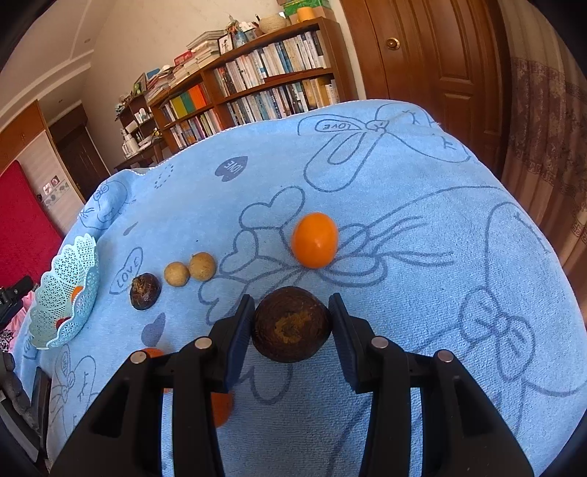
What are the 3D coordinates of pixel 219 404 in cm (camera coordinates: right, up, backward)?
(-4.1, -9.4, -10.2)

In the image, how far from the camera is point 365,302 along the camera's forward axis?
0.472ft

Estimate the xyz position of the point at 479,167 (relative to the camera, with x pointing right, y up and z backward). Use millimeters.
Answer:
(238, 94, -200)

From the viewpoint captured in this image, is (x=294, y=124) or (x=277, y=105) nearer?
(x=294, y=124)

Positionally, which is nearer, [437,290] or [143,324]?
[437,290]

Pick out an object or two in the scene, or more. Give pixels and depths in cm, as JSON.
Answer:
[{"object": "small orange fruit", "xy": [315, 240], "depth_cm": 16.0}]

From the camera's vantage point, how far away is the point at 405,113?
0.314 metres

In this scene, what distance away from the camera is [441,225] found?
0.164 meters

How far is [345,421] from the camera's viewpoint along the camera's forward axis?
0.094 meters

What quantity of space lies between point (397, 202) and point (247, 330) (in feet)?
0.573

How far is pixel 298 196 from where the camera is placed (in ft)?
0.795

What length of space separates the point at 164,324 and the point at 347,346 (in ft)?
0.573

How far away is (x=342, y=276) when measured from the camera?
0.536ft

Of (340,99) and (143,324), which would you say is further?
(340,99)

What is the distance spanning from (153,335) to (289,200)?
0.197 m

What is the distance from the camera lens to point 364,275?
6.24 inches

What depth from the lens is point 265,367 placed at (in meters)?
0.131

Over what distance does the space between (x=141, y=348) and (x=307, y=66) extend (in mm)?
1203
